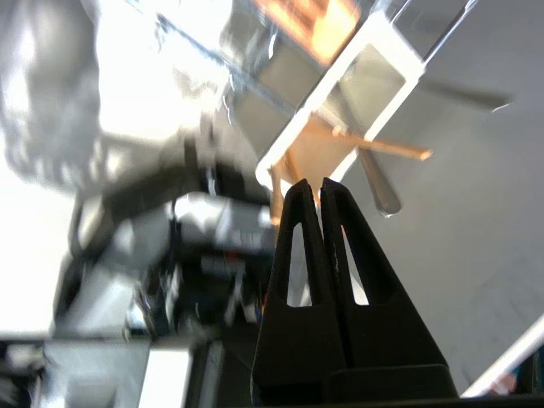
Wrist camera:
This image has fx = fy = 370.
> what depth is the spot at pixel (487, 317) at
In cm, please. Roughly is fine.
24 cm or so.
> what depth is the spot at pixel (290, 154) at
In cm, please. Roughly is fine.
36 cm or so.
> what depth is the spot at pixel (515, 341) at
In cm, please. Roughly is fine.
22 cm or so.
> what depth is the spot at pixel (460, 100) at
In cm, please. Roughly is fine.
33 cm or so.
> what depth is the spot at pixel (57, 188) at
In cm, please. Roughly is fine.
87 cm or so.
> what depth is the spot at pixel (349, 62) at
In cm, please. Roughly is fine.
33 cm or so.
